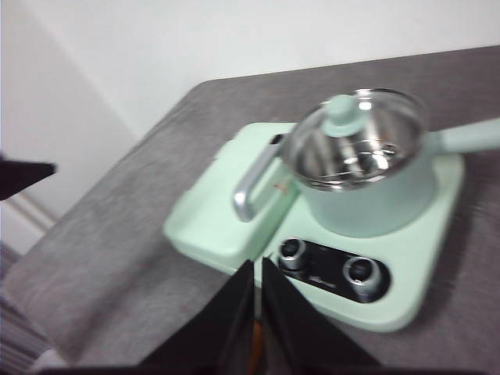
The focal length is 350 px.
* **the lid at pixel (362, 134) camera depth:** 38 centimetres.
